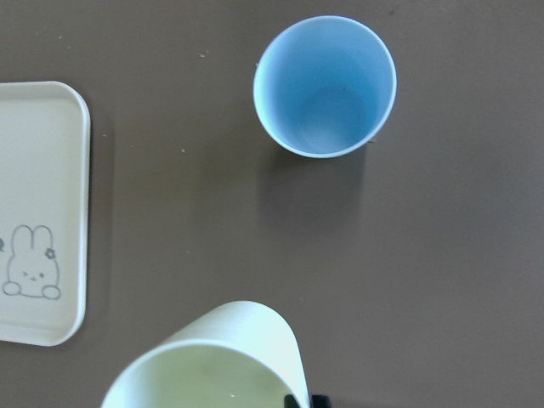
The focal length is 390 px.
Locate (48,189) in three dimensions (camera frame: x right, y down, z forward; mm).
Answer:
(-195, -12, 340)

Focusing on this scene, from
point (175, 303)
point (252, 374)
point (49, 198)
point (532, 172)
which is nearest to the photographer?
point (252, 374)

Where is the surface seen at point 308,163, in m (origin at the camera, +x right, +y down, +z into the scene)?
(0.026, -0.030, 0.297)

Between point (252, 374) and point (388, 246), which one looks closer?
point (252, 374)

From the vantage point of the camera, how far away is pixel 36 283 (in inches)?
13.44

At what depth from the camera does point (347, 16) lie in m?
0.29

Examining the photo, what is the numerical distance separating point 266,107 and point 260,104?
0.033 feet

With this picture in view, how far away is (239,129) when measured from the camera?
1.010 ft

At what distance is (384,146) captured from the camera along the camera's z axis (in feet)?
0.94

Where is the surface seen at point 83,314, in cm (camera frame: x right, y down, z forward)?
(-16.1, 9.4, 33.3)

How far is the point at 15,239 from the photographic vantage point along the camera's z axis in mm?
346

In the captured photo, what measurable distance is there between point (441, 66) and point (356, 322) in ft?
0.64

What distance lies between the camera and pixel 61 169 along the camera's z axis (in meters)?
0.34

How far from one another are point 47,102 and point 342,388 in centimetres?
33.7

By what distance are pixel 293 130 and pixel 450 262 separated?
5.74 inches

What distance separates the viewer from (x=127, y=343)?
32.5cm

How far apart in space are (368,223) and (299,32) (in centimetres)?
14.0

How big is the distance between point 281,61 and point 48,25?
241 millimetres

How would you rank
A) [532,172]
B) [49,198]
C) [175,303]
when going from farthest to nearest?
1. [49,198]
2. [175,303]
3. [532,172]

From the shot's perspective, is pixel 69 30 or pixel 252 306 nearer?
pixel 252 306

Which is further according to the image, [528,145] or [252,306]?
[528,145]

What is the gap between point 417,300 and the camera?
0.28m

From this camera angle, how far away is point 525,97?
26.7 centimetres
